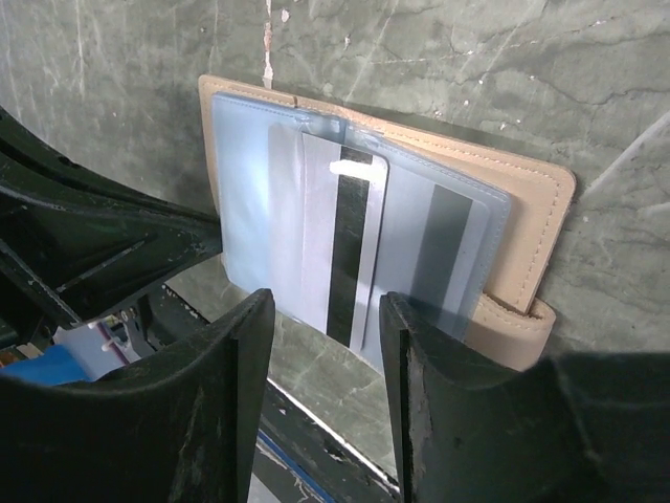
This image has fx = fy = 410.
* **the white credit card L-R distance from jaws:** right: 0.6 centimetres
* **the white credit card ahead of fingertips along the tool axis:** 1.4 centimetres
